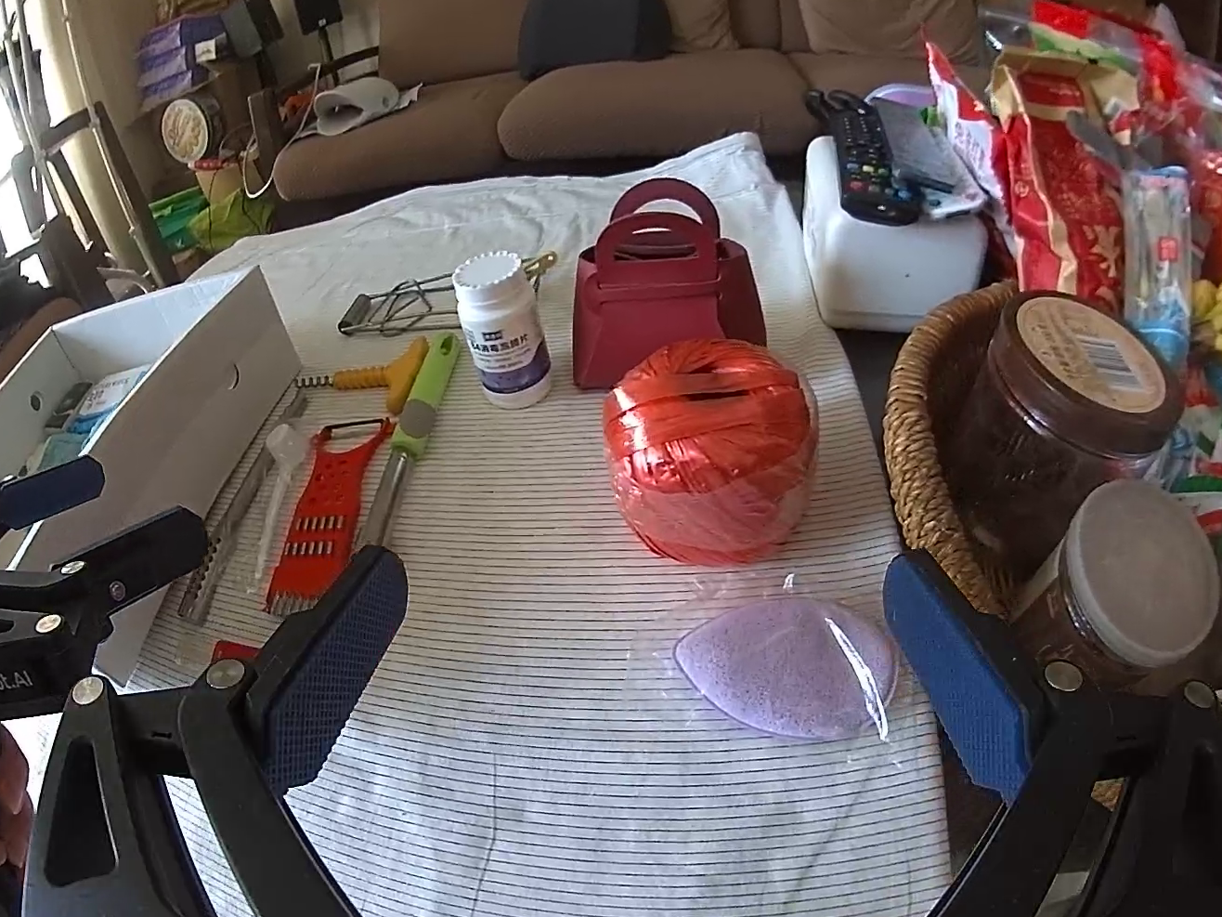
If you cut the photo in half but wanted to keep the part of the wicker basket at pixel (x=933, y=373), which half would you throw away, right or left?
Left

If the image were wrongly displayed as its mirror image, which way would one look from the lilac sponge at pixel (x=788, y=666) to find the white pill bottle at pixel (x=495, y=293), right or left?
Right

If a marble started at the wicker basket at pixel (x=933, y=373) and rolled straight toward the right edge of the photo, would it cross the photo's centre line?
No

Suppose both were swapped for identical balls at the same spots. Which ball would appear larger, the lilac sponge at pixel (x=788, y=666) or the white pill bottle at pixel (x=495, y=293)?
The lilac sponge

